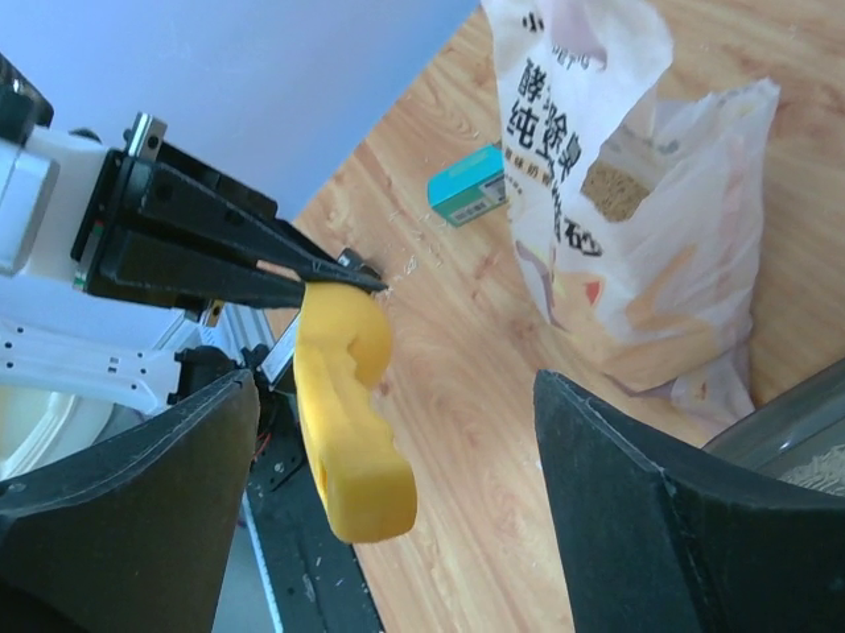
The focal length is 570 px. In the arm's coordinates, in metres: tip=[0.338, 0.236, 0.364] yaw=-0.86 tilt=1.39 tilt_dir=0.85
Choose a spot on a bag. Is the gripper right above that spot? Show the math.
Bag: at (633, 165)
Spot straight below the gripper: (684, 516)
Offset right in the picture: about 0.054 m, after correcting for the viewing angle (in raw pixels, the point is left of the landing spot)
Offset up in the picture: about 0.137 m
Picture right, in the arm's axes = (cos(yaw), sin(yaw)) = (cos(-0.86), sin(-0.86)) = (0.652, -0.758)
Picture up, in the arm's axes = (-sin(yaw), cos(yaw)) = (0.758, 0.652)
Move = offset right * picture right + offset up * picture up = 0.054 * (0.652, -0.758) + 0.137 * (0.758, 0.652) = (0.139, 0.048) m
Target = tip + move = (0.338, 0.236) + (0.139, 0.048) = (0.477, 0.284) m
Distance to move = sqrt(0.139^2 + 0.048^2) = 0.147 m
Lined up (within 0.02 m)? 0.147 >= 0.02, so no
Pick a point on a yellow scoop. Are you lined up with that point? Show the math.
Yellow scoop: at (345, 336)
Spot straight below the gripper: (684, 516)
Offset right in the picture: about -0.062 m
Offset up in the picture: about 0.051 m
Picture right, in the arm's axes = (cos(yaw), sin(yaw)) = (cos(-0.86), sin(-0.86)) = (0.652, -0.758)
Picture up, in the arm's axes = (-sin(yaw), cos(yaw)) = (0.758, 0.652)
Move = offset right * picture right + offset up * picture up = -0.062 * (0.652, -0.758) + 0.051 * (0.758, 0.652) = (-0.002, 0.080) m
Target = tip + move = (0.338, 0.236) + (-0.002, 0.080) = (0.336, 0.316) m
Distance to move = sqrt((-0.002)^2 + 0.080^2) = 0.080 m
Lined up (within 0.02 m)? 0.080 >= 0.02, so no
